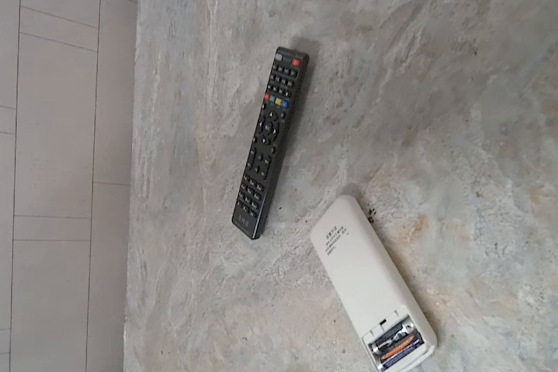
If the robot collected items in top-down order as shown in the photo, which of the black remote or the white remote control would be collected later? the white remote control
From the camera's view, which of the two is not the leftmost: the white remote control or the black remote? the white remote control
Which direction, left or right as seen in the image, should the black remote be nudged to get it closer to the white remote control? right
